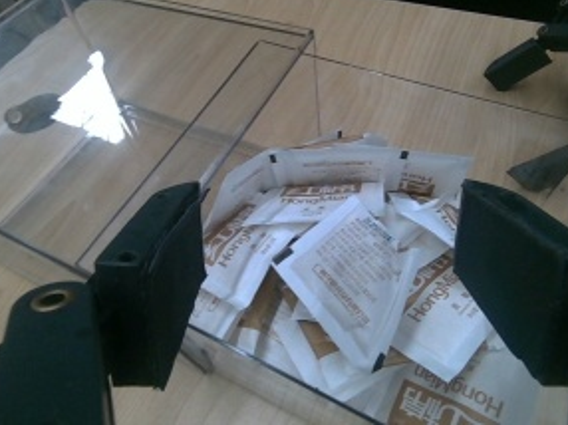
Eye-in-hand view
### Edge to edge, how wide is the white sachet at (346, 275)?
4.2 centimetres

